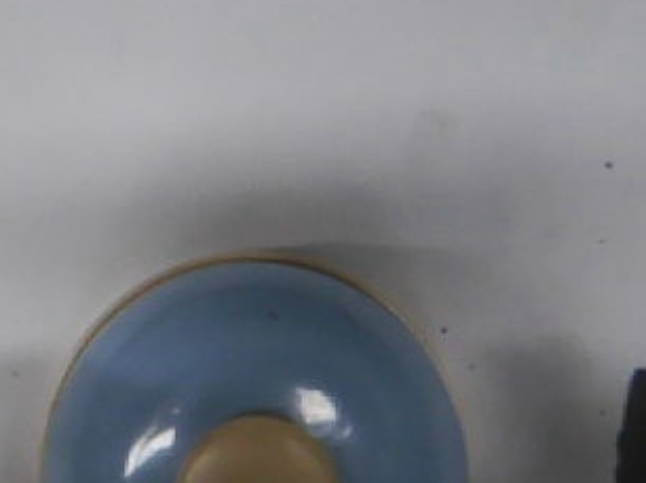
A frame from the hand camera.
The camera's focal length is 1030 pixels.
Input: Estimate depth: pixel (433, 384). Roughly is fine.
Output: 0.14m
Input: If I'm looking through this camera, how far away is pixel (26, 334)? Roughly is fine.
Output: 0.17m
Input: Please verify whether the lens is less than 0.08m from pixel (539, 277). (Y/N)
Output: N
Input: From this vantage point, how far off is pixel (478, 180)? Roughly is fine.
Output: 0.18m
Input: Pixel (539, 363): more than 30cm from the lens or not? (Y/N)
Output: N
